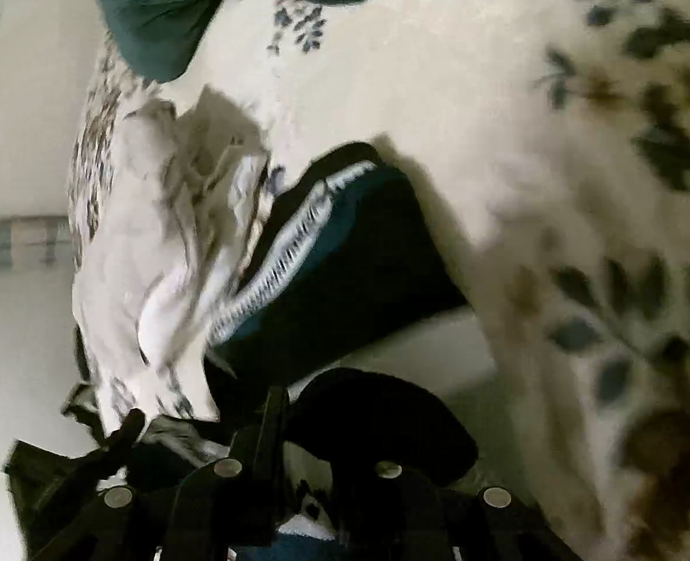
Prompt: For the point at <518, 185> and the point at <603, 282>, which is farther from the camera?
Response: The point at <518, 185>.

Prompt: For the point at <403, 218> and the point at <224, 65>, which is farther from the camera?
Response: The point at <224, 65>.

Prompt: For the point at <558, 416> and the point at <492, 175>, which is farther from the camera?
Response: The point at <492, 175>.

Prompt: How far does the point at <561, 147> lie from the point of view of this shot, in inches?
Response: 6.2 in.

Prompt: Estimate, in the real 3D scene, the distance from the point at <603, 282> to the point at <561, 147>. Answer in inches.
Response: 2.8 in.

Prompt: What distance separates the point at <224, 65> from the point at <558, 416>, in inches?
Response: 17.5 in.

